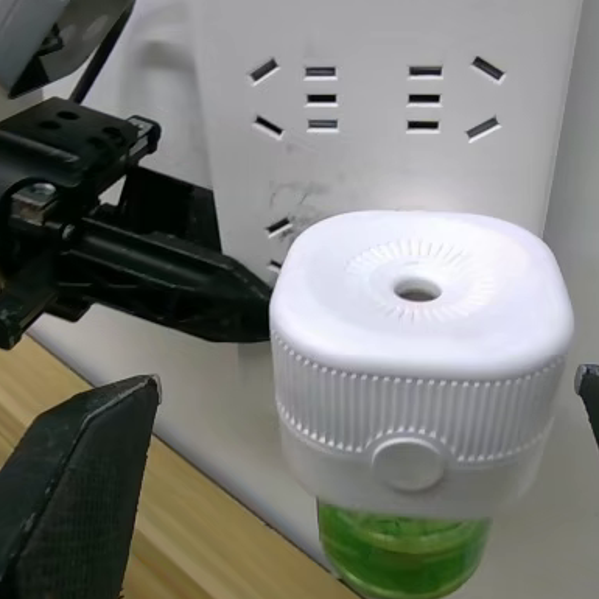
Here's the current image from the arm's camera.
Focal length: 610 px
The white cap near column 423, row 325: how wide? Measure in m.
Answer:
Approximately 0.048 meters.
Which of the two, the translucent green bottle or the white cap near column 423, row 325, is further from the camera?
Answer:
The translucent green bottle.
